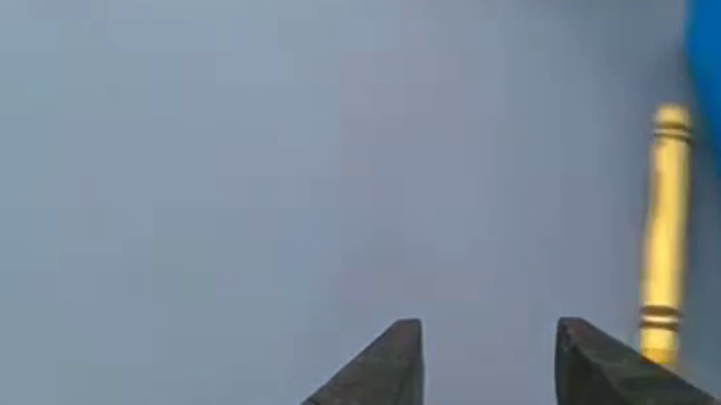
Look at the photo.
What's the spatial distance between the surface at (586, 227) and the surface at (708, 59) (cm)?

6.4

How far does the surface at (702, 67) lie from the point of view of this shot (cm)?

18.9

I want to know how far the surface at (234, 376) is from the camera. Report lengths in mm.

171

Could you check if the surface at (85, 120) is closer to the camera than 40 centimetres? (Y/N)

Y

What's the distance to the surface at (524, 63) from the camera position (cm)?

21.3

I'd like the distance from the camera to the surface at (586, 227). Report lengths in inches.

7.1

